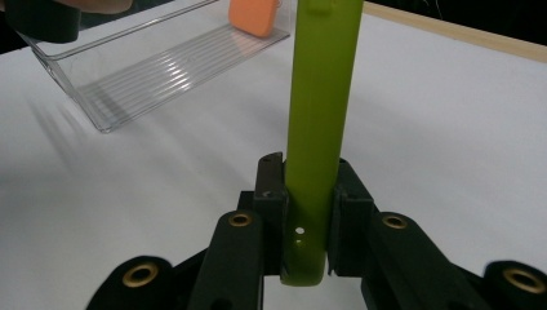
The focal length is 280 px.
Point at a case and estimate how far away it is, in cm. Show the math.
Location: (320, 115)
Opposite edges: (288, 137), (340, 144)
Apparent size = sqrt((340 - 288)**2 + (144 - 137)**2) = 52 px
True size ~ 1.4 cm
Depth = focal length * true size / apparent size = 280 * 1.4 / 52 = 7.5 cm
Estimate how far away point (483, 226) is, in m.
0.17
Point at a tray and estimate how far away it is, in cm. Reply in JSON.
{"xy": [141, 71], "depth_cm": 31.9}
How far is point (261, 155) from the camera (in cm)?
22.1
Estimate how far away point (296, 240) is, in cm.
8.5
